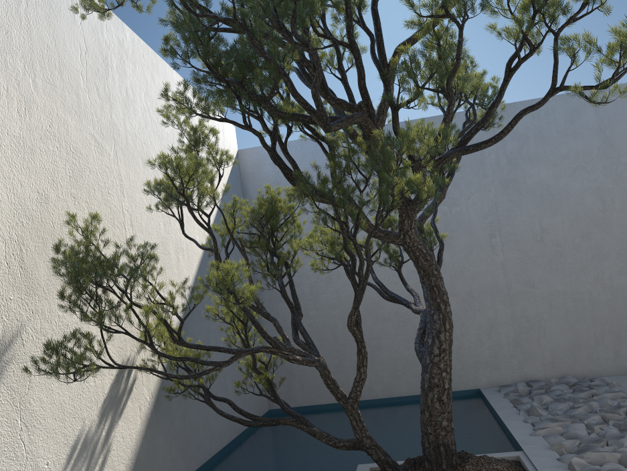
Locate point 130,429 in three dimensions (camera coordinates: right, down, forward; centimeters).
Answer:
(-100, 106, 318)

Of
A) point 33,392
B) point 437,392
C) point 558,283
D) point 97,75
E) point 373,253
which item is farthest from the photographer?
point 558,283

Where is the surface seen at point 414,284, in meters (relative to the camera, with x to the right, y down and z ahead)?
(1.02, 0.49, 5.94)

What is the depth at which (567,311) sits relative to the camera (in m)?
5.67

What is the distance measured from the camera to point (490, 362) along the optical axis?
5740mm

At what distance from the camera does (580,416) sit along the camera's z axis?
4.05 meters

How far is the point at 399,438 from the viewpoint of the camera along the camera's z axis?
14.2 feet

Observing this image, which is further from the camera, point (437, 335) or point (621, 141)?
point (621, 141)

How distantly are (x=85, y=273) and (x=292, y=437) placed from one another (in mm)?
3134

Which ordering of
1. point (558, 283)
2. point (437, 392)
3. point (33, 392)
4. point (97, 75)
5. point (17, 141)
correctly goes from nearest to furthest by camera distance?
point (33, 392) → point (17, 141) → point (437, 392) → point (97, 75) → point (558, 283)

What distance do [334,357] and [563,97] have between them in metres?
3.40

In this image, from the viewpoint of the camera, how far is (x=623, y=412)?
401cm

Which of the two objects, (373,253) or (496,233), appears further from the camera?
(496,233)

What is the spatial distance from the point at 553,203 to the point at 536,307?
40.4 inches

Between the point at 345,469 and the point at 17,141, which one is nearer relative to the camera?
the point at 17,141

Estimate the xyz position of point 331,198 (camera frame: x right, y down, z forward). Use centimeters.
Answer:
(8, -16, 257)

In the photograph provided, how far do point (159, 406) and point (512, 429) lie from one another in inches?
93.3

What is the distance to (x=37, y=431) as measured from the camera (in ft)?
7.95

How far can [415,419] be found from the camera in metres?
4.93

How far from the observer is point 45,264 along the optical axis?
8.80 feet

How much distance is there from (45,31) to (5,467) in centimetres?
207

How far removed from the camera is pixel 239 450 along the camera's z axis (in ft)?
15.0

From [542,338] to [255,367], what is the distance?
3.51 metres
